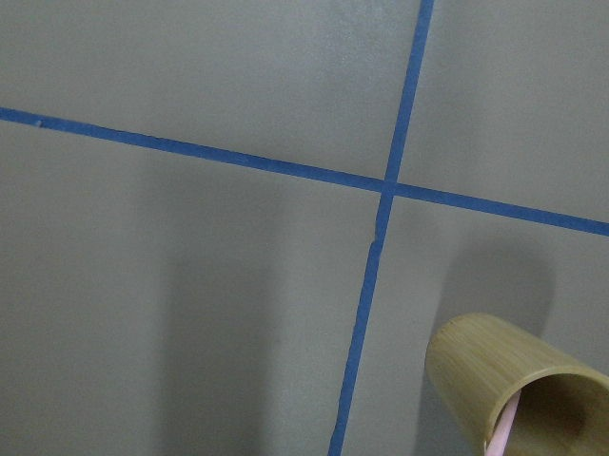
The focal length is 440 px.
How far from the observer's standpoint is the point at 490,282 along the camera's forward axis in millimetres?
343

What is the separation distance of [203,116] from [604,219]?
1.050 feet

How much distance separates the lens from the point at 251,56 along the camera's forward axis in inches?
13.20

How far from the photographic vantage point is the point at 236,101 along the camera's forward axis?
1.107ft

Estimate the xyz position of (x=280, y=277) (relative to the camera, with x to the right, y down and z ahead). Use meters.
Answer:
(-0.019, 0.041, 0.346)

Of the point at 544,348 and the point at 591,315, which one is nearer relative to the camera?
the point at 544,348

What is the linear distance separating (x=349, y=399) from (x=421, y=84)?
25.3cm

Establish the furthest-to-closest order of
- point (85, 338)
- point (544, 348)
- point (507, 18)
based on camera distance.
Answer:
point (85, 338)
point (507, 18)
point (544, 348)

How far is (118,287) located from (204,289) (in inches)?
2.69

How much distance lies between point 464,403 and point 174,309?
221 mm

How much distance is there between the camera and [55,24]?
336 mm

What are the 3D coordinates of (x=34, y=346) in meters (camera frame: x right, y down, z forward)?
(-0.218, 0.097, 0.353)

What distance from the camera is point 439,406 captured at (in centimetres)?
34.9

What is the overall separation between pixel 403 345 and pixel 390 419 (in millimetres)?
61

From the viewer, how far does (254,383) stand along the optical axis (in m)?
0.351

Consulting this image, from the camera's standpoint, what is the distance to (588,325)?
0.343 metres

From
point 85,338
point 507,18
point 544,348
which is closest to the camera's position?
point 544,348

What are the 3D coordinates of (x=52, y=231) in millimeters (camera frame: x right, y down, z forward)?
(-199, 4, 347)

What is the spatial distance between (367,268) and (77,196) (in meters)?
0.235

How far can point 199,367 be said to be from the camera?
1.153 feet

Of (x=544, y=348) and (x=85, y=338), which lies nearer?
(x=544, y=348)

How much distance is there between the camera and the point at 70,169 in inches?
13.51

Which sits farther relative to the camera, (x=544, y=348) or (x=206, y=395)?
(x=206, y=395)
